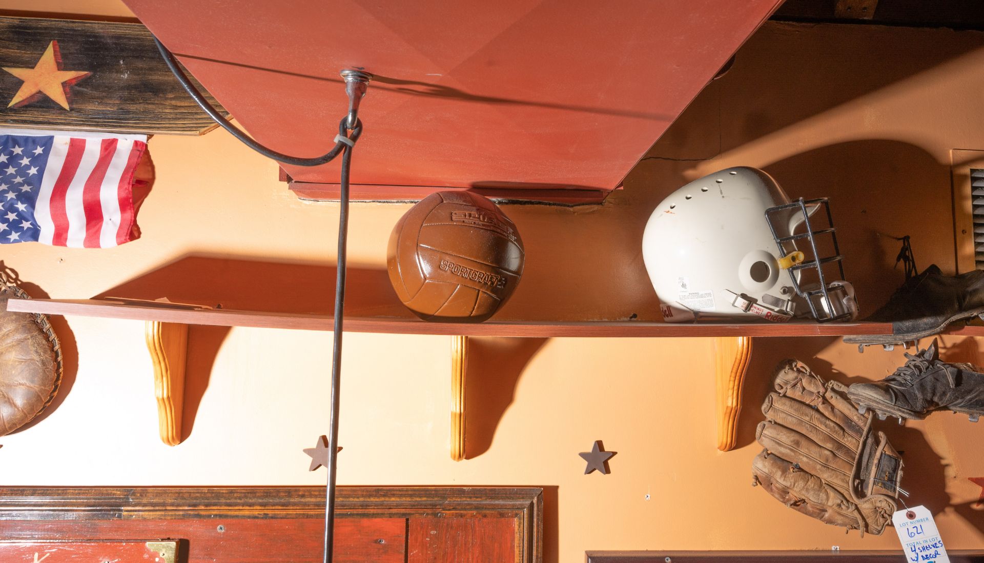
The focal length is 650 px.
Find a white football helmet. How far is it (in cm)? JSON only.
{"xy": [743, 253], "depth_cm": 102.4}
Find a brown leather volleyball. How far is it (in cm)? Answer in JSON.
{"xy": [455, 257], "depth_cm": 93.7}
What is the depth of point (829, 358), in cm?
126.5
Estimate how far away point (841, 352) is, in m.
1.266
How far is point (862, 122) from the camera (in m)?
1.333
